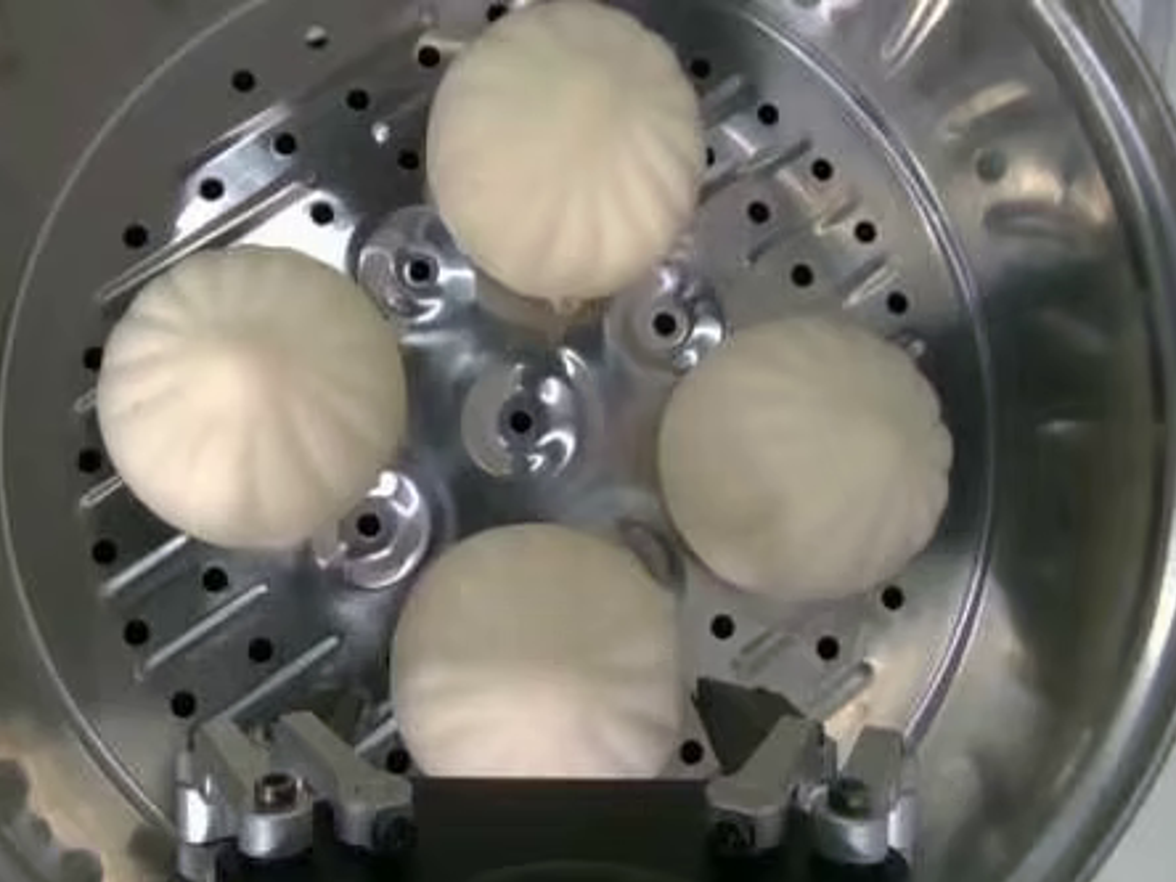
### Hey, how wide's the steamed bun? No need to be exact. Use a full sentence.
The width across the steamed bun works out to 7 centimetres.

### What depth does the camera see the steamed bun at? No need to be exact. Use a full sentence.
The steamed bun has a depth from the camera of 19 centimetres.

